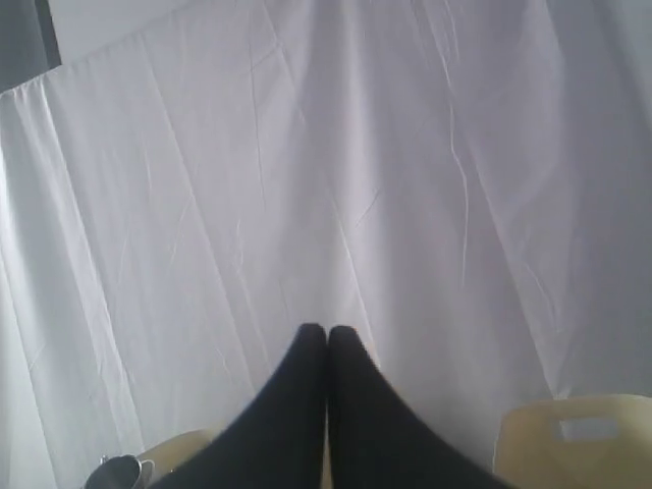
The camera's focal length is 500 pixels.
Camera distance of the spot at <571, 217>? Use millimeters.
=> Around 727 mm.
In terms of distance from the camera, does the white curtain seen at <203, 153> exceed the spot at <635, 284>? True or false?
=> True
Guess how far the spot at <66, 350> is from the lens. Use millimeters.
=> Around 1083 mm.
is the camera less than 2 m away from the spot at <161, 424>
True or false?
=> True
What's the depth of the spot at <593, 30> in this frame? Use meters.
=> 0.703 m from the camera.
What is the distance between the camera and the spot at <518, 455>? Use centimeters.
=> About 59.8 cm.
